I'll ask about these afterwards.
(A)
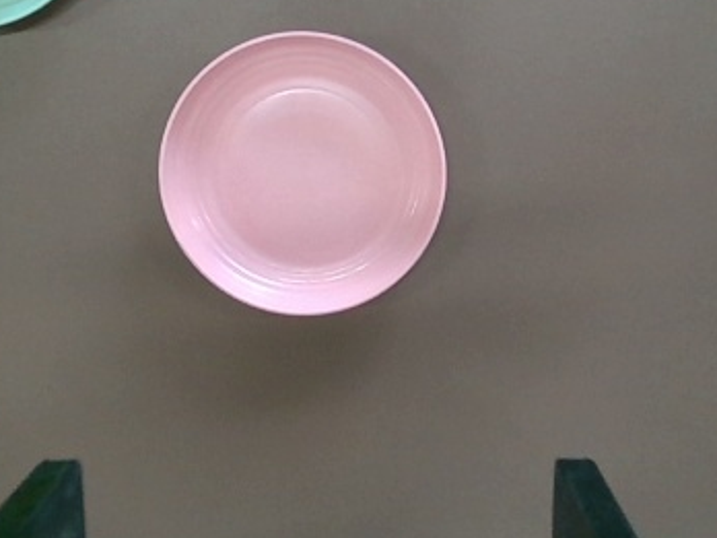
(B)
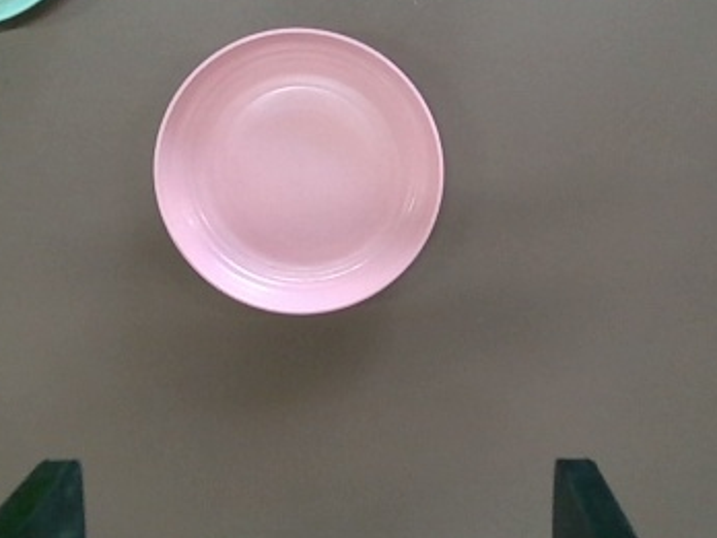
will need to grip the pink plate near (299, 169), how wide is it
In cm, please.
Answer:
19.7
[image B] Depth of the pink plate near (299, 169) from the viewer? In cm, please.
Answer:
56.5
